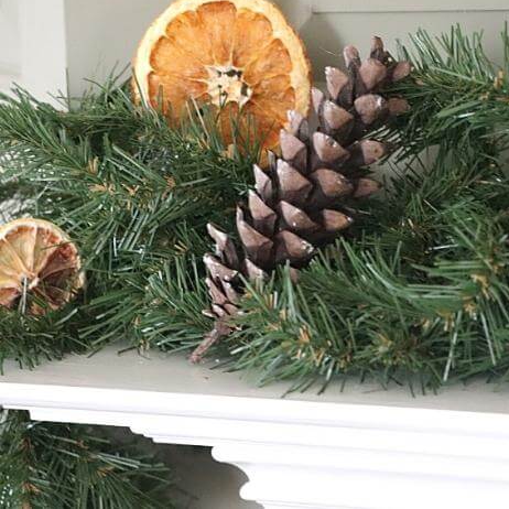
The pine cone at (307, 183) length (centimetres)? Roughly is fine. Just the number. 14
